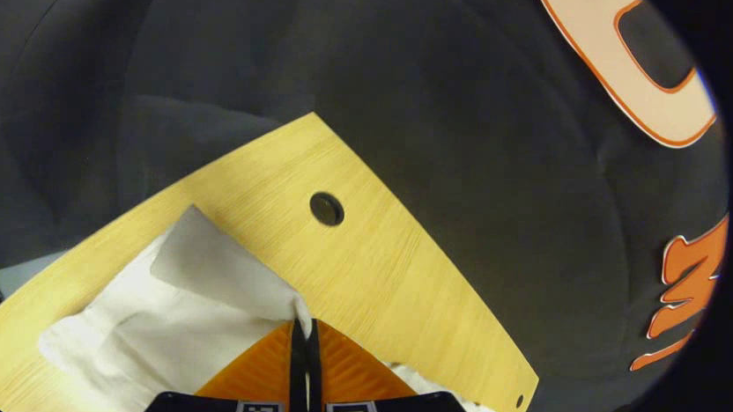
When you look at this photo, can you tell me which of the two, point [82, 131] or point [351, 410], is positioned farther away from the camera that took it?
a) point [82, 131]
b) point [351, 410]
a) point [82, 131]

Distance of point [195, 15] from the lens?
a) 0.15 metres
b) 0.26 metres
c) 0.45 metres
b) 0.26 metres

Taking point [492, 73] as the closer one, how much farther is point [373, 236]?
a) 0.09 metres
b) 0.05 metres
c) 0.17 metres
c) 0.17 metres

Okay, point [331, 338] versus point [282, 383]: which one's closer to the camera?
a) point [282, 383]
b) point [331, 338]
a) point [282, 383]

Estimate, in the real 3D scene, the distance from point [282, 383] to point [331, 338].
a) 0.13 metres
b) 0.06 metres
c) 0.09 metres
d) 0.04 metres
d) 0.04 metres

